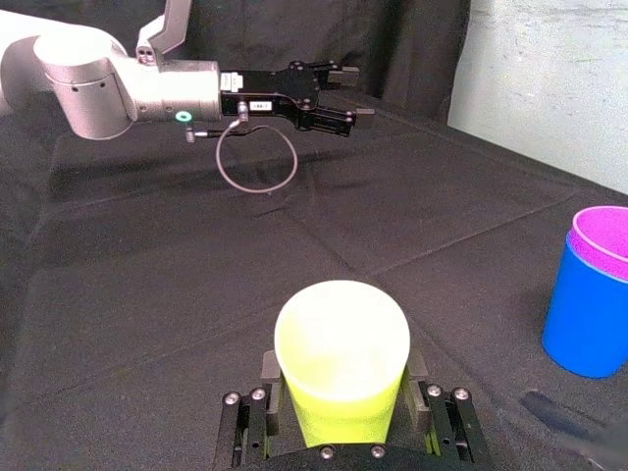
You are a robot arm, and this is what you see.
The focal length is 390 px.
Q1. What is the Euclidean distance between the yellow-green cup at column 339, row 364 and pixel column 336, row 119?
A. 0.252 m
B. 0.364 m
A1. A

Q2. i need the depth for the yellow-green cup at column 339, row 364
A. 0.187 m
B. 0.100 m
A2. A

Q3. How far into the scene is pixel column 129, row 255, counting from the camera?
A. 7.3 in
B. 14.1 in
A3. B

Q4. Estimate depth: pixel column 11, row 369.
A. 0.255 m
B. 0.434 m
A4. A

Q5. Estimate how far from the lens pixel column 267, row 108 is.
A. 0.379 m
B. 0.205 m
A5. A

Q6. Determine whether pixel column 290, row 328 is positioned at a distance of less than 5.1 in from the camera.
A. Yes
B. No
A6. B

